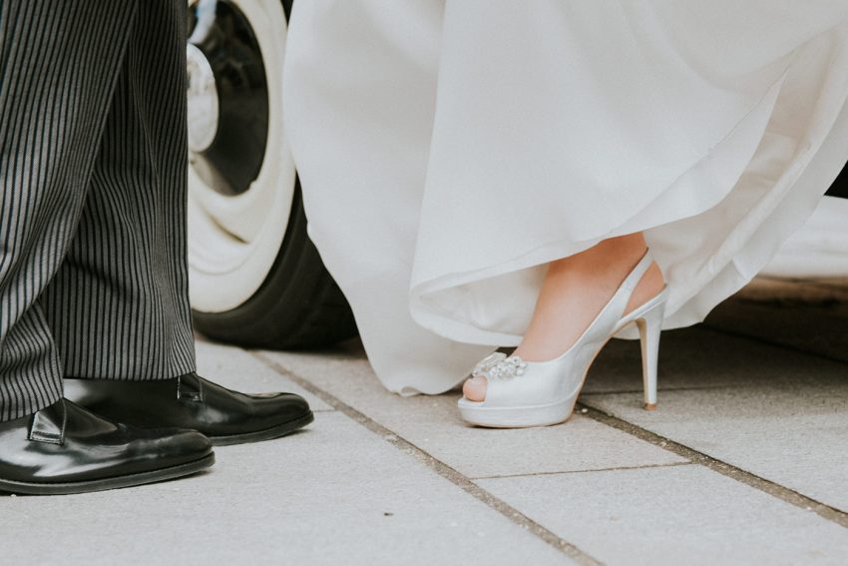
The longest measurement of the platform sole near (517, 414) is around 0.4 feet.
Along the camera's viewing axis, the black leather dress shoe near (195, 407) is 5.4 feet out.
As the crow flies, the black leather dress shoe near (195, 407) to the platform sole near (517, 414) is 1.1 feet.
